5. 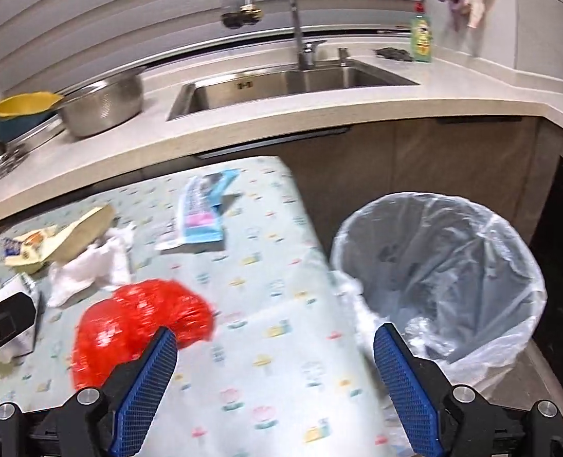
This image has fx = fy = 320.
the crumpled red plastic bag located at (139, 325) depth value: 221 mm
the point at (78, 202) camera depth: 536 mm
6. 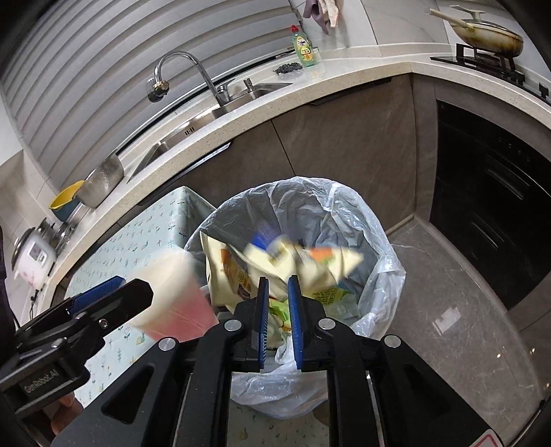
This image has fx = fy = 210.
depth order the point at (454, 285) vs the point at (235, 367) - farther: The point at (454, 285)
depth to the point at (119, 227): 494 mm
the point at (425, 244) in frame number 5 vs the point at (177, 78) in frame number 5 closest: The point at (425, 244) in frame number 5
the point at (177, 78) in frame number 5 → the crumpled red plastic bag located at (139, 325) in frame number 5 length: 948 mm
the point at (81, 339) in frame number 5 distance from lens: 200 mm
